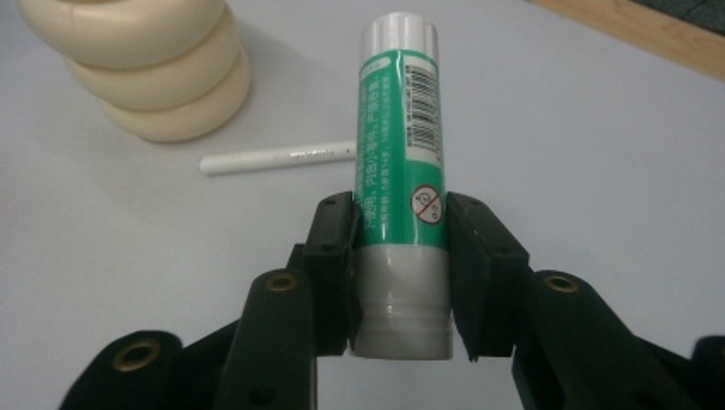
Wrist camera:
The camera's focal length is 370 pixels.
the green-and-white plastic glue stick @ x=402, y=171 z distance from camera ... 10 cm
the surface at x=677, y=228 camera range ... 24 cm
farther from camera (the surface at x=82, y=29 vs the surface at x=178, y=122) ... The surface at x=178, y=122
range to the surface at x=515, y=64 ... 30 cm
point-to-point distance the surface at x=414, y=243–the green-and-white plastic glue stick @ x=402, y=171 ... 2 cm
